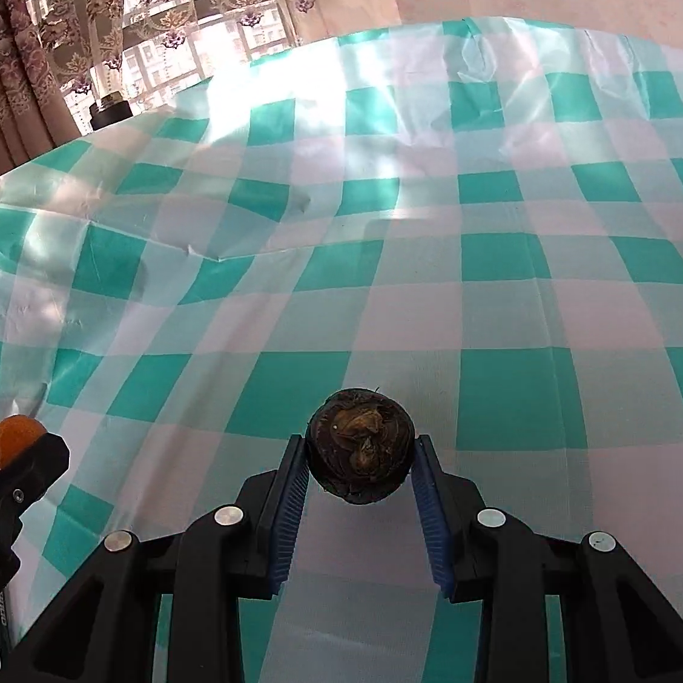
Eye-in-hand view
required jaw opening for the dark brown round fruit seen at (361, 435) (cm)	3.5
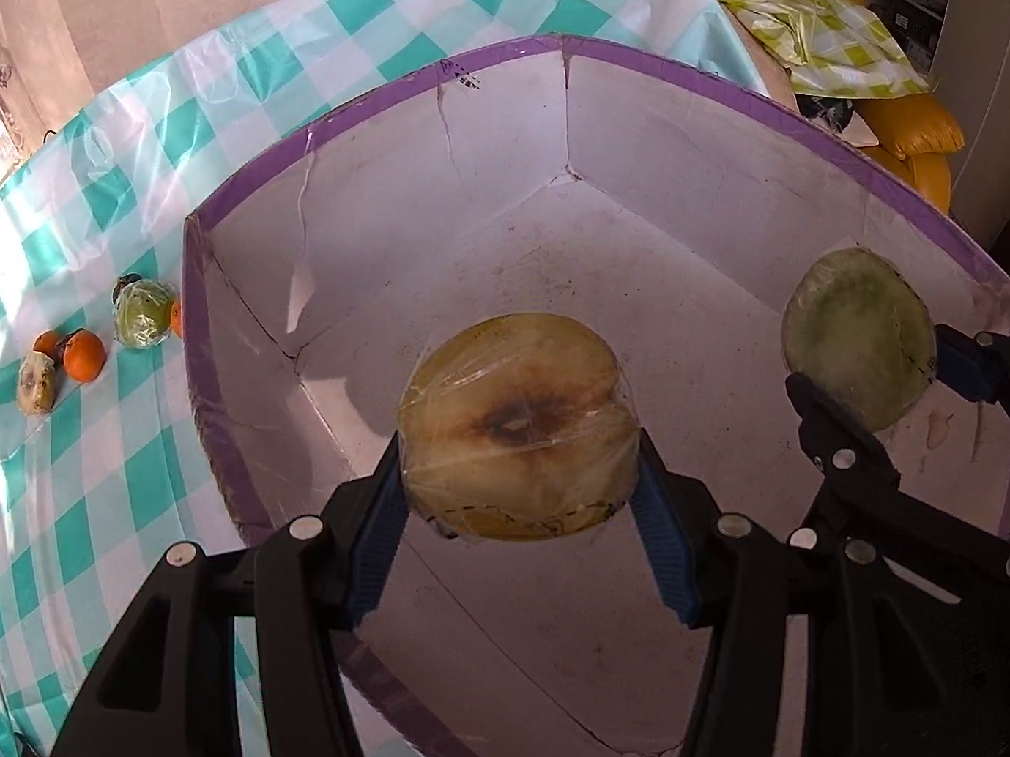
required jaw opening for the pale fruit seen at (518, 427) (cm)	5.8
